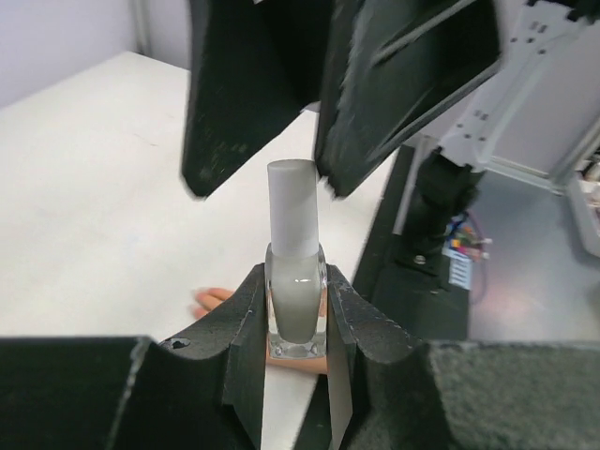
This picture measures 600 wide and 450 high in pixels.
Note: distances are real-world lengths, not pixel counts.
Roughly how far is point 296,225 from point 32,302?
446 millimetres

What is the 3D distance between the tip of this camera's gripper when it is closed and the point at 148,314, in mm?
352

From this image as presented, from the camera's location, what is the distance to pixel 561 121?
0.702 m

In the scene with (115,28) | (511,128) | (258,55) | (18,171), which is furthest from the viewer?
(115,28)

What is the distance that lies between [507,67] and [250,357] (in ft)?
1.534

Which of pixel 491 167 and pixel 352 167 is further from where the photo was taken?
pixel 491 167

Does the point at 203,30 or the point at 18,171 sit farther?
the point at 18,171

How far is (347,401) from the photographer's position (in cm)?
7.9

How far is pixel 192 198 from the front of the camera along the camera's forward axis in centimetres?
58.4

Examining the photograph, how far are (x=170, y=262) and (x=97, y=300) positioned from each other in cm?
9.7

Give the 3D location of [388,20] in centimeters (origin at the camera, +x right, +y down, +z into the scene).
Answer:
(2.2, -5.4, 9.3)

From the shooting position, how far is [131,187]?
581 mm

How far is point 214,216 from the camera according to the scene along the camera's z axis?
565 mm

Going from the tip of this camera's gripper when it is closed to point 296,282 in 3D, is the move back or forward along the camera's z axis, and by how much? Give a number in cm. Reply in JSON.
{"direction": "back", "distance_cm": 2.3}

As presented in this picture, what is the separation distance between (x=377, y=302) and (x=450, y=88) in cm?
41.3

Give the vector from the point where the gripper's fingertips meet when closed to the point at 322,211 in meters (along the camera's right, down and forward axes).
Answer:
(0.034, -0.049, 0.459)

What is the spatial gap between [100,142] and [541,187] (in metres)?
0.862

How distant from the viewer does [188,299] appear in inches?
18.12

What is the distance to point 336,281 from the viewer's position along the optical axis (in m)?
0.127

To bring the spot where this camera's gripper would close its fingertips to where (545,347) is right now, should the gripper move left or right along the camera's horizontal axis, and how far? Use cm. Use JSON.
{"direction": "right", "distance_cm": 2.4}

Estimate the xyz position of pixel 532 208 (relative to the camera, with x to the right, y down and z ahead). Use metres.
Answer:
(0.442, -0.043, 0.701)

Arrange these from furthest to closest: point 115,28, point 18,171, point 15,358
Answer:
point 115,28
point 18,171
point 15,358

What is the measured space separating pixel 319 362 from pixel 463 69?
0.341 metres

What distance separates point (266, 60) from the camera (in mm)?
155

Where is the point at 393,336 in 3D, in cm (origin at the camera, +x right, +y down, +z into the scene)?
(2.0, 2.3, 8.1)

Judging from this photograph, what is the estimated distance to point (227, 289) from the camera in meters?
0.480

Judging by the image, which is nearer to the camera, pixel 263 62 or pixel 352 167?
pixel 352 167
